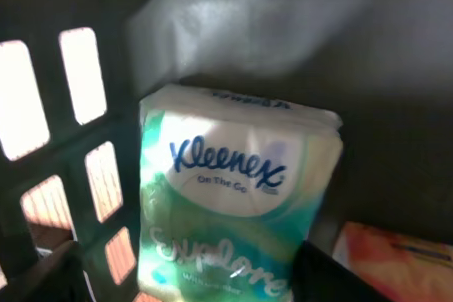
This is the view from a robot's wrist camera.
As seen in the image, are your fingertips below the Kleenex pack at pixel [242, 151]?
yes
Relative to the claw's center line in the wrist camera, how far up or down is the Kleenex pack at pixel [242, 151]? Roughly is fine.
4cm up
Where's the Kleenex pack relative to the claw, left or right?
right
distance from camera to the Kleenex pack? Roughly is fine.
8cm
